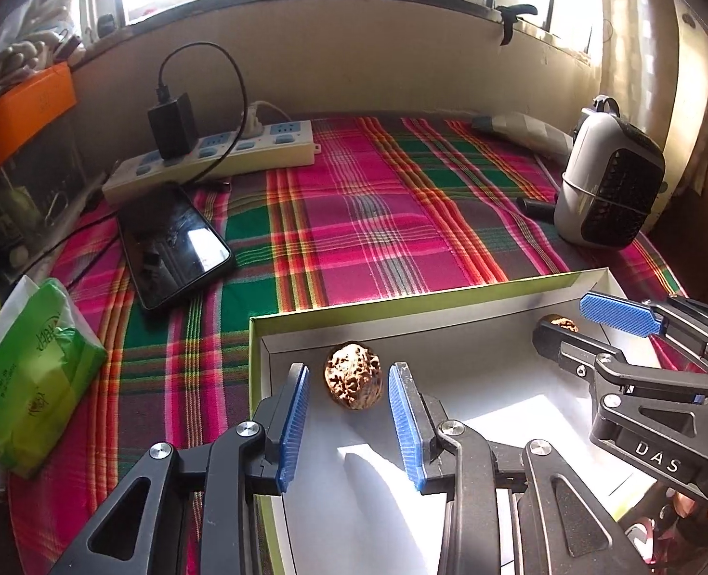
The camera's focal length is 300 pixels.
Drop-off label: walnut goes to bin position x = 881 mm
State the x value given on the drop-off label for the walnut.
881 mm
From where the camera is, is the spot at pixel [386, 341] the more distant one compared to the spot at pixel [243, 128]? Yes or no?
No
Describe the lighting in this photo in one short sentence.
Bright sunlight comes in from the windows and casts strong highlights and shadows.
Does the phone at [171, 244] lie beyond 10 centimeters of the camera? Yes or no?
Yes
What depth does the camera see the power strip at [212, 154] at?
It's about 26.0 centimeters away.
From the camera, how far is the pitted walnut at [355, 376]?
It's about 12.0 centimeters away.
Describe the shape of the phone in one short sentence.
The phone is a flat rectangle with rounded corners.
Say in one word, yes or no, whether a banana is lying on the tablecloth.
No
